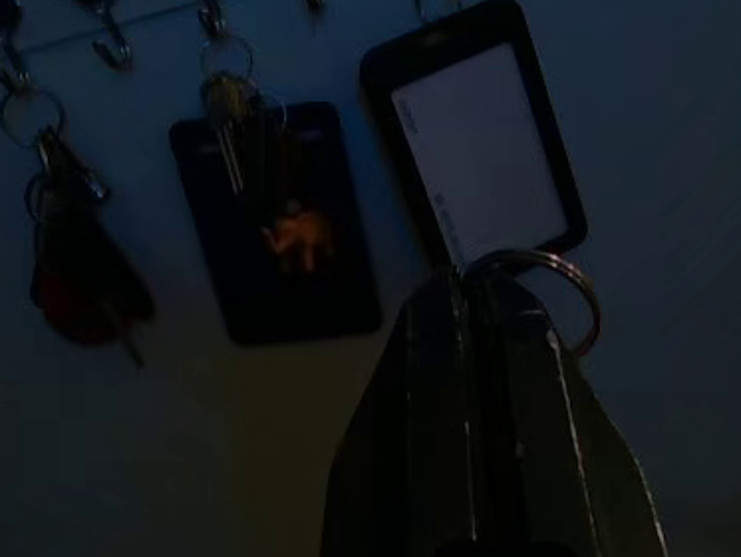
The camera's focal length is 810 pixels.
Q1. how far away is the black-framed card holder from the camera in this shot
Give it in m.
A1. approx. 0.266 m

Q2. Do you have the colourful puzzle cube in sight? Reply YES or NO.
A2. NO

